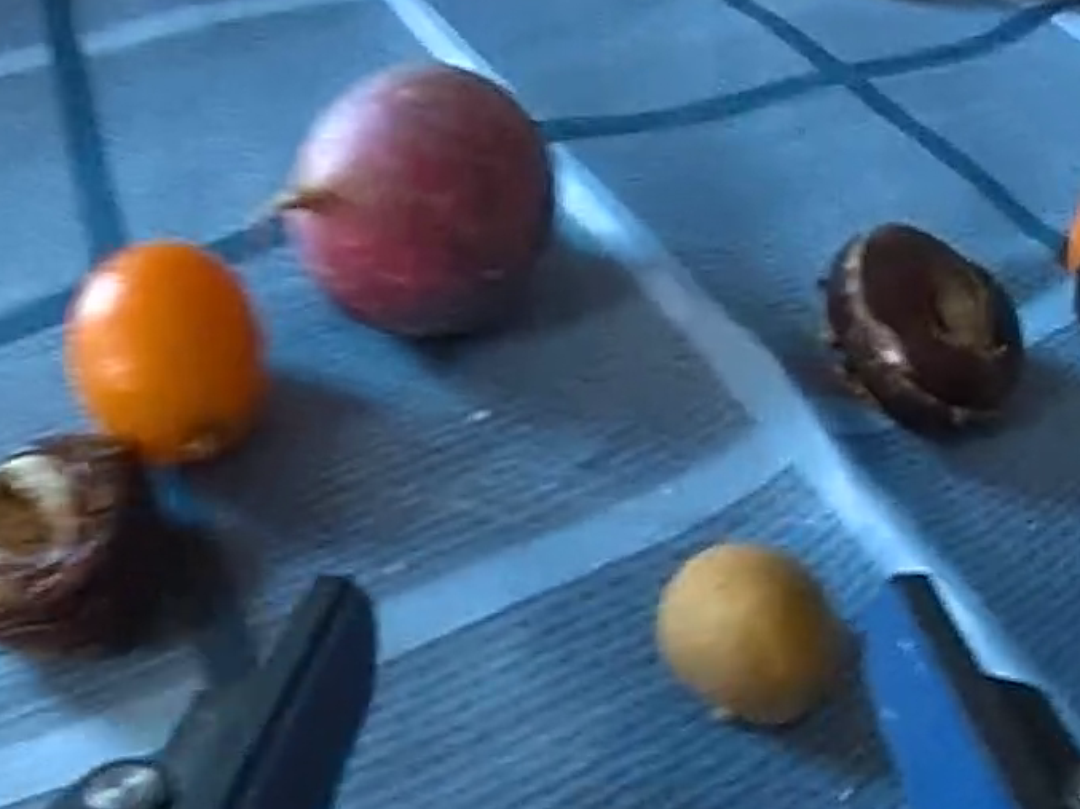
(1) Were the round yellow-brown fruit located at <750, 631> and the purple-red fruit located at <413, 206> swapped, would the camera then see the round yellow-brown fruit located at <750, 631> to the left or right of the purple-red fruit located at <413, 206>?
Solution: Left
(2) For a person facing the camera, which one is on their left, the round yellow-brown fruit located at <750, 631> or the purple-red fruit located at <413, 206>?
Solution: The round yellow-brown fruit
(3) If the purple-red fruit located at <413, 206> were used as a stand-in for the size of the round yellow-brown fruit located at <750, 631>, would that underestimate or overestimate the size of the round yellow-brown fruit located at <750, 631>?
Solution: Overestimate
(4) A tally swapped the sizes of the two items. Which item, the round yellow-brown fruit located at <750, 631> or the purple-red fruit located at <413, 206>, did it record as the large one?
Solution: The round yellow-brown fruit
